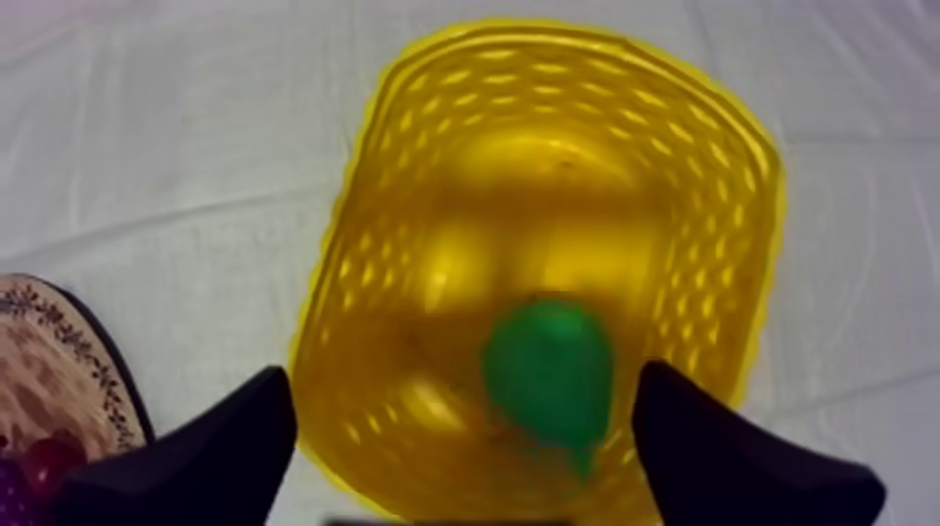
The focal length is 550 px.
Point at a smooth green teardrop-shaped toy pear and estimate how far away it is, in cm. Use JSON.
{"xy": [549, 372], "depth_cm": 24.6}
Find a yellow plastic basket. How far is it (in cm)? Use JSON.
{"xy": [726, 168], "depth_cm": 23.6}
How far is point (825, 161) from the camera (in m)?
0.304
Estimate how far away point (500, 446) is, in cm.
26.9
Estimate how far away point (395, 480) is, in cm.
21.5
